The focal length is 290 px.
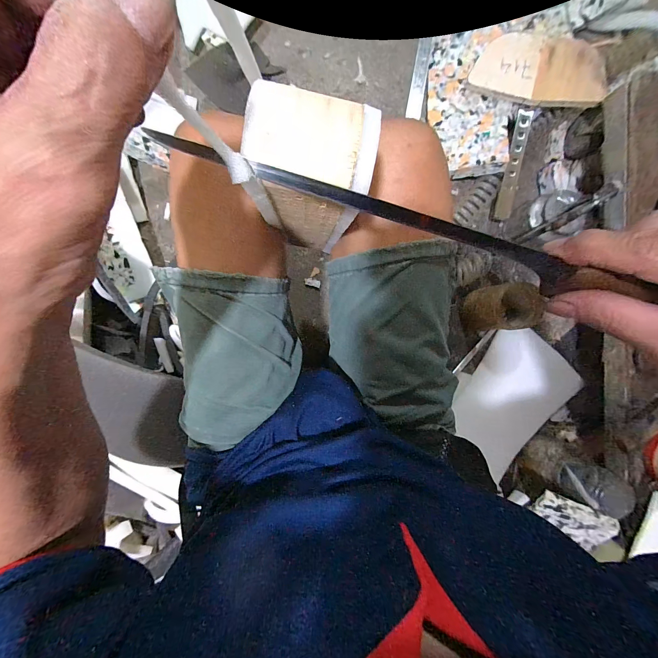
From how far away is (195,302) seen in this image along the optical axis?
0.901 ft

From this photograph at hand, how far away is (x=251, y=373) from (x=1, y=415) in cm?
20.1

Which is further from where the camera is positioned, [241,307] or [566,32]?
[566,32]

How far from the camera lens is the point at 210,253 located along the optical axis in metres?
0.260

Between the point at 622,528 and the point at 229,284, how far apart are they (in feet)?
2.460

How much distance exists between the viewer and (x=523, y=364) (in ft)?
2.199

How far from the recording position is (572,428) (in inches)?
27.18

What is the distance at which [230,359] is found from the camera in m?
0.287

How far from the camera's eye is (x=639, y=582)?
0.873 ft

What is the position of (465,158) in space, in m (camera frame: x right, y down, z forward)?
(0.288, -0.360, 0.620)

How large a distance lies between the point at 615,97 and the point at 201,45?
0.831 meters

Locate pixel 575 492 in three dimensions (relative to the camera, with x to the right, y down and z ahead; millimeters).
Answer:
(477, 315, 569)

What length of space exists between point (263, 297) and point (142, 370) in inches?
9.45

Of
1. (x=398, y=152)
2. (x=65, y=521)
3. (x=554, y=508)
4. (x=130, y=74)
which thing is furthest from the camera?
(x=554, y=508)

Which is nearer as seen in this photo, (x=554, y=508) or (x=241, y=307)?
(x=241, y=307)

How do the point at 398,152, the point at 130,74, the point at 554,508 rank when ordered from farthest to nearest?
the point at 554,508, the point at 398,152, the point at 130,74

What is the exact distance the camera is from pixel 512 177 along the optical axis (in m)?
0.627

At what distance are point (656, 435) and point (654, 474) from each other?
0.223 feet

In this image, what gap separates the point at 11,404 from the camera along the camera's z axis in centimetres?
11.0

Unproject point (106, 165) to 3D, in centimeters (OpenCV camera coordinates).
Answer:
(-6.2, -4.5, 8.2)

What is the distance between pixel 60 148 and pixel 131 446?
17.40 inches

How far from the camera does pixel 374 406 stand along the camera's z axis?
338 millimetres
